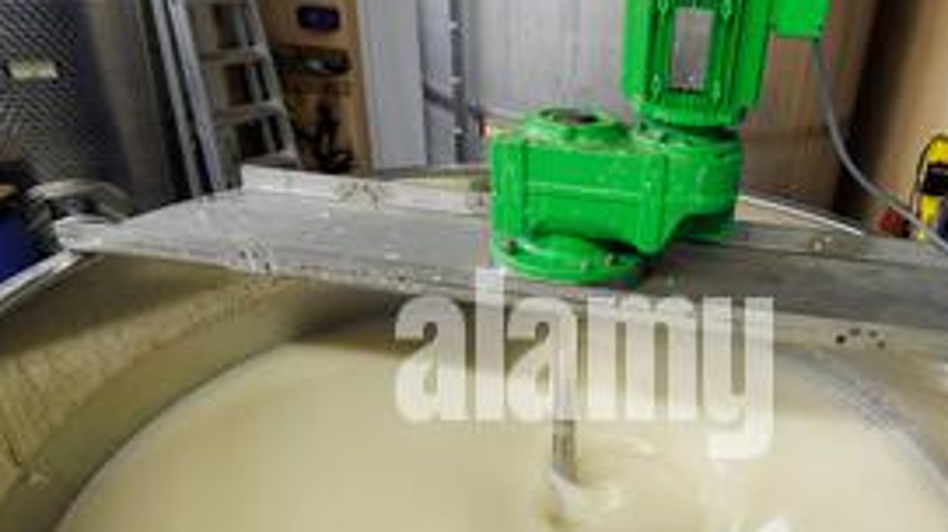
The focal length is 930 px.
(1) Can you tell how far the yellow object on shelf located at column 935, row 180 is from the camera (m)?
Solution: 1.73
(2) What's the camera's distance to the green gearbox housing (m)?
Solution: 1.04
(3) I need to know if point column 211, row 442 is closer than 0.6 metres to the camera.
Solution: no
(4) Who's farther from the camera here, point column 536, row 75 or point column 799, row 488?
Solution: point column 536, row 75
